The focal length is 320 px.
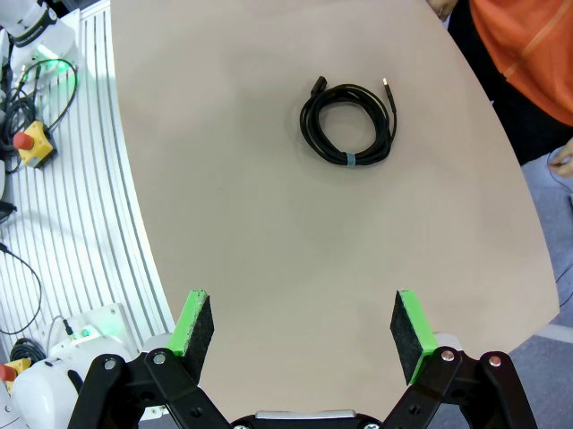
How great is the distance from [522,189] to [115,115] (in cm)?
79.8

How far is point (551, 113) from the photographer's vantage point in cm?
45.9

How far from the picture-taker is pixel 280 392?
0.404 meters

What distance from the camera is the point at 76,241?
579mm

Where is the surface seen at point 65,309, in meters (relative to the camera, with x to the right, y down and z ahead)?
(-0.462, 0.185, 0.559)

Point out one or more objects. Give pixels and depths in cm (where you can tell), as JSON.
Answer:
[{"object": "red emergency stop button", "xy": [29, 143], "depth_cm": 53.1}, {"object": "cable", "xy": [349, 124]}]

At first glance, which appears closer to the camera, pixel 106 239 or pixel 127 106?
pixel 127 106

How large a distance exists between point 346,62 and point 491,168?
28.8 centimetres

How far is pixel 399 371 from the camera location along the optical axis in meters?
0.408

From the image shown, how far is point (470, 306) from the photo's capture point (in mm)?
420

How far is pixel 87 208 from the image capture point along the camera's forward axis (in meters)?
0.588

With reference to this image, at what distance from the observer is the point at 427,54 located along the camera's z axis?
477 mm

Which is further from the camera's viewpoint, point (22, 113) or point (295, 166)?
point (22, 113)

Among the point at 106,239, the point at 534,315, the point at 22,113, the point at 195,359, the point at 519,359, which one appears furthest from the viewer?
the point at 519,359

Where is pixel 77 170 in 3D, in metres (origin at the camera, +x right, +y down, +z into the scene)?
(-0.451, -0.111, 0.600)

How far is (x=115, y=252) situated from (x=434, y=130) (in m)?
0.607

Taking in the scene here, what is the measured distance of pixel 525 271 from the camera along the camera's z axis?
42.6cm

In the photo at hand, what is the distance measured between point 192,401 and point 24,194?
79.7cm
